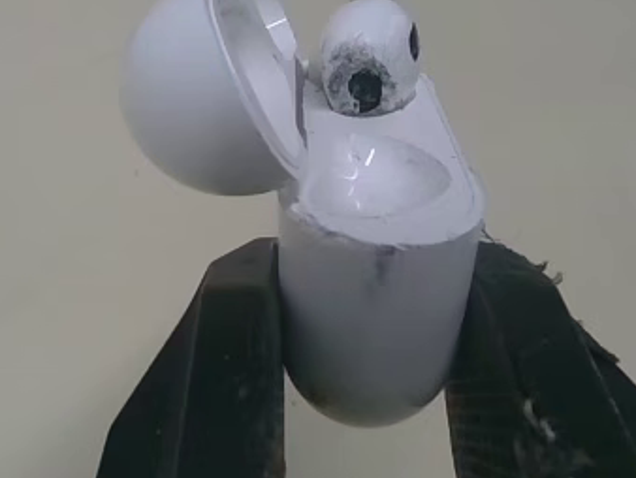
distance between the surface at <367, 70> and the surface at <234, 288>	3 centimetres
the white earbud case at <375, 290> z-depth	7 centimetres
the surface at <234, 288> depth from viewpoint	7 centimetres
the surface at <379, 59> / the surface at <473, 431> distance	4 centimetres
the surface at <379, 59> observed depth	8 centimetres
depth reading for the surface at <330, 151>	7 centimetres
the surface at <367, 70> depth value	8 centimetres
distance from camera to the surface at <198, 10>	7 centimetres
